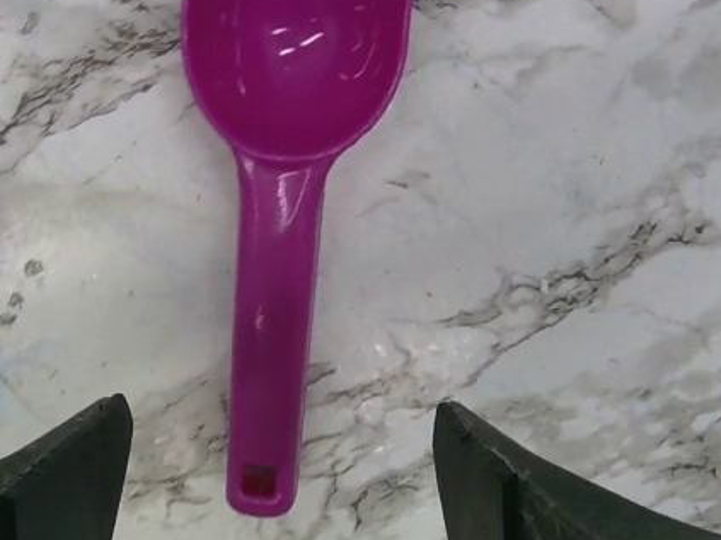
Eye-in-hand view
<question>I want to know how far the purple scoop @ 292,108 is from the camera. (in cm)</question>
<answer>18 cm</answer>
